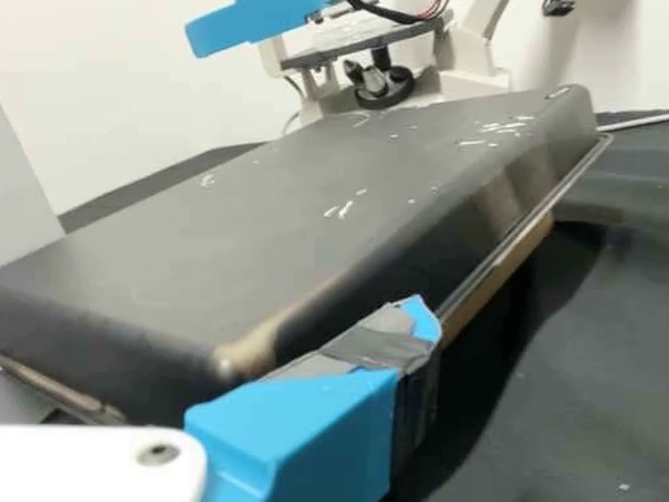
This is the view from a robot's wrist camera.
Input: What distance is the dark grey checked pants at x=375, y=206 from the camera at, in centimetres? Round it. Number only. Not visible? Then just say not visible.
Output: not visible
